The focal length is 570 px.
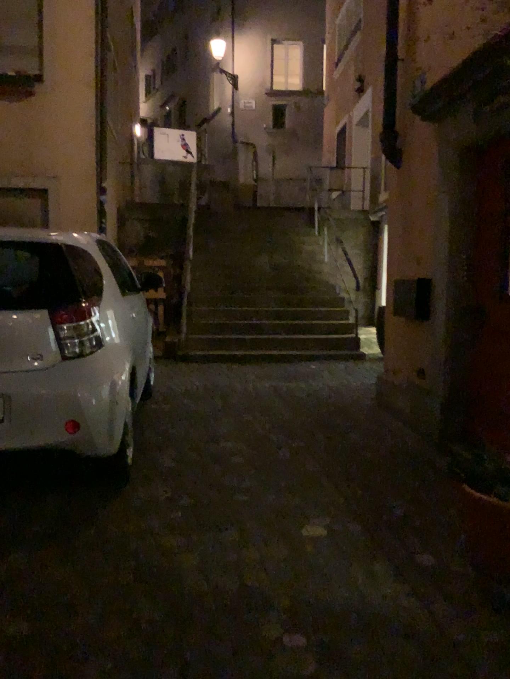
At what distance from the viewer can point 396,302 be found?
15.1ft

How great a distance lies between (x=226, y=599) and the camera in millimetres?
2182

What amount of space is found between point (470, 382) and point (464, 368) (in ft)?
0.32

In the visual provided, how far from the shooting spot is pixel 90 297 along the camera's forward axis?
10.2ft

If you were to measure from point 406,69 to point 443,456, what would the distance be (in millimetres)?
2857

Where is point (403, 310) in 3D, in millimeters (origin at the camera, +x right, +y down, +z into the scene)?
(1170, -170, 4426)

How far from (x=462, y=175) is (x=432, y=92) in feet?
5.15

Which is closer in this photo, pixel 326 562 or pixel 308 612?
pixel 308 612

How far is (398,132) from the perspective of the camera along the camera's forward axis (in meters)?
4.50

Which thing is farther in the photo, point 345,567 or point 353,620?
point 345,567

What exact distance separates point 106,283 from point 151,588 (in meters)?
1.71

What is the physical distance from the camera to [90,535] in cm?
266

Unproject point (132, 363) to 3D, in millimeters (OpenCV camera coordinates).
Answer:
(-1003, 260, 4695)

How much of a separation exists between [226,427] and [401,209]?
2196mm

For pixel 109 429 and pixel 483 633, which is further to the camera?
pixel 109 429

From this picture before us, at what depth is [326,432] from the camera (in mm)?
4145

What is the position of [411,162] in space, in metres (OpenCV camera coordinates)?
(1.19, -1.29, 4.29)

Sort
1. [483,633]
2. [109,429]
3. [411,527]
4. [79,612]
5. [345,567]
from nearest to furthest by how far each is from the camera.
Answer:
1. [483,633]
2. [79,612]
3. [345,567]
4. [411,527]
5. [109,429]

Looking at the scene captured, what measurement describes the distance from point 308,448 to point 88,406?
1615mm

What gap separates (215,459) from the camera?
11.8 ft

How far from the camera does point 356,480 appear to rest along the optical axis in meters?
3.28

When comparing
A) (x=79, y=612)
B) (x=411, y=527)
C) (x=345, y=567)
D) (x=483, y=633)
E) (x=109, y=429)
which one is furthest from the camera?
(x=109, y=429)

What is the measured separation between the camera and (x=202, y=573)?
7.73 ft
